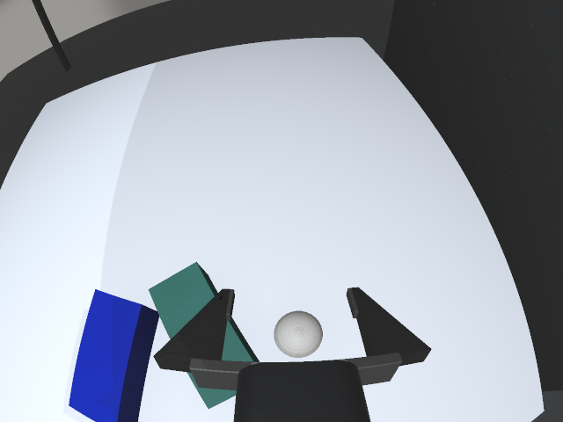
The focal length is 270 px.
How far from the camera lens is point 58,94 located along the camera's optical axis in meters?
1.79

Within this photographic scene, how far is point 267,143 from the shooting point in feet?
1.13

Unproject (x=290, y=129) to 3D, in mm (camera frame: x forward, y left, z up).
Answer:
(357, -12, 110)

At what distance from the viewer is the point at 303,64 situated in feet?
1.48

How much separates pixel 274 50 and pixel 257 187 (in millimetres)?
346

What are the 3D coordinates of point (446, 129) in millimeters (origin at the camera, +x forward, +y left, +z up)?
(426, -304, 150)

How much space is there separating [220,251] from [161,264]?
0.07m

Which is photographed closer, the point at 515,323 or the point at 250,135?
the point at 515,323

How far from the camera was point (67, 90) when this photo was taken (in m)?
1.80

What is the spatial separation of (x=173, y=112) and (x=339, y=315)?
14.73 inches

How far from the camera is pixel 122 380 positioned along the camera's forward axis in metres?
0.17

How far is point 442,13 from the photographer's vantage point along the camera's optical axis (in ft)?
1.07

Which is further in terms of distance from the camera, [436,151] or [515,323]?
[436,151]

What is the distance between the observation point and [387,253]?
262 millimetres

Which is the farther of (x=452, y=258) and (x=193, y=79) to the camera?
(x=193, y=79)

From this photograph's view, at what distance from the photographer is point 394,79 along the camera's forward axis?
1.397ft

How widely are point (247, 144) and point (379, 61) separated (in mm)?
340
